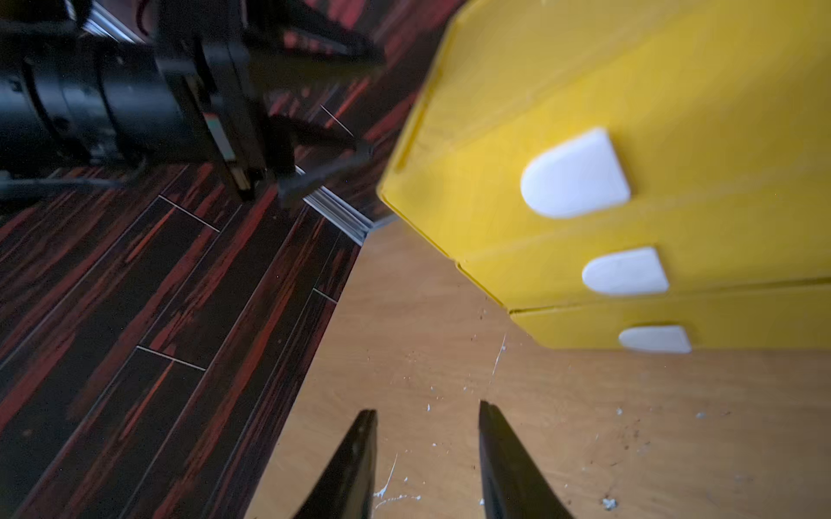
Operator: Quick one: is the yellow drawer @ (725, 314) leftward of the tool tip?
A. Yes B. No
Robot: B
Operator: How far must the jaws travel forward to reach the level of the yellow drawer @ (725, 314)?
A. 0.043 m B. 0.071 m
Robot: B
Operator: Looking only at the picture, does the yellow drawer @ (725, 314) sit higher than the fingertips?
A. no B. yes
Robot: B
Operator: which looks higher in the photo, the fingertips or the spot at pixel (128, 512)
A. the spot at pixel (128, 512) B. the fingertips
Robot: B
